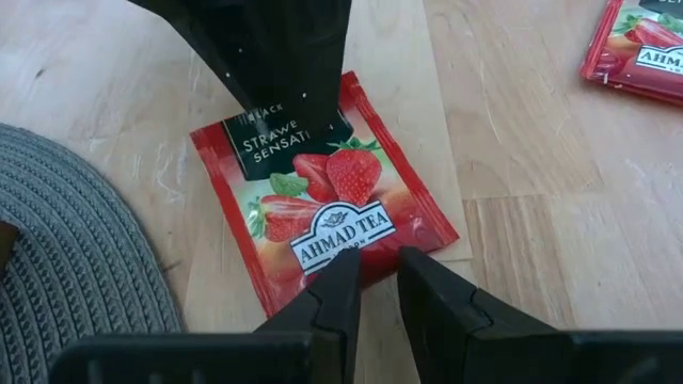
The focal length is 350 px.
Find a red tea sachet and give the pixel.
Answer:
(319, 203)

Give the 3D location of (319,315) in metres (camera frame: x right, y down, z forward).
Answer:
(-0.005, 0.022, 0.064)

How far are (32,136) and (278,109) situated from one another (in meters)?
0.098

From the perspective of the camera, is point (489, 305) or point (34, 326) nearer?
point (489, 305)

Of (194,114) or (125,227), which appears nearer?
(125,227)

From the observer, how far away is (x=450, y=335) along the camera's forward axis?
0.067 meters

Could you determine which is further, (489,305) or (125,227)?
(125,227)

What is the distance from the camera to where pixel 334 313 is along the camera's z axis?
2.57 inches

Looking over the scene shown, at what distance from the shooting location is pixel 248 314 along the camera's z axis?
9.8 cm

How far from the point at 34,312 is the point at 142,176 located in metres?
0.050

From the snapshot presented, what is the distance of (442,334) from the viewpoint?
71 mm

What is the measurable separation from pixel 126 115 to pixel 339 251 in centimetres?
10.2

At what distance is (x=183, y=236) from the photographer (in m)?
0.111

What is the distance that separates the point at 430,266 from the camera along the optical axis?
0.087 m

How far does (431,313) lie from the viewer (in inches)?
3.02

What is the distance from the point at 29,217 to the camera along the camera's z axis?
0.380 feet

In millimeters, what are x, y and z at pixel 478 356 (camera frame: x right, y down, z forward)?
(22, 27, 57)

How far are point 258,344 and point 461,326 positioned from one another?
41 mm
